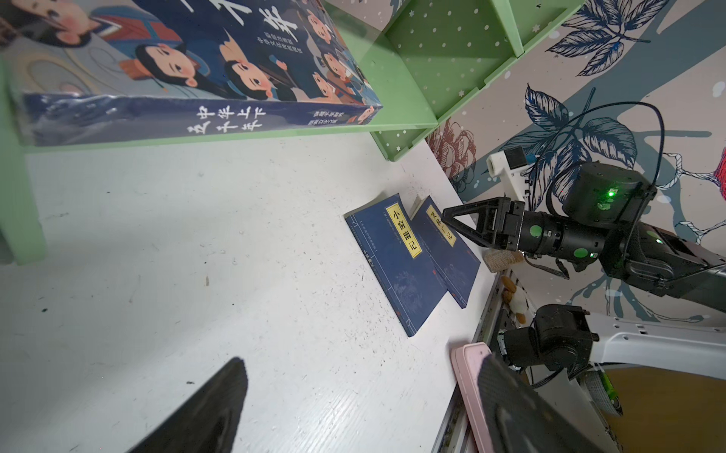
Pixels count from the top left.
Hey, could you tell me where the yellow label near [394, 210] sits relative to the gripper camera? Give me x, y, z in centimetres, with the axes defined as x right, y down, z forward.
(5.8, -1.8, 44.8)
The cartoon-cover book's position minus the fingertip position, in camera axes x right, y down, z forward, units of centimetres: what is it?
(-9.5, -10.8, 0.9)
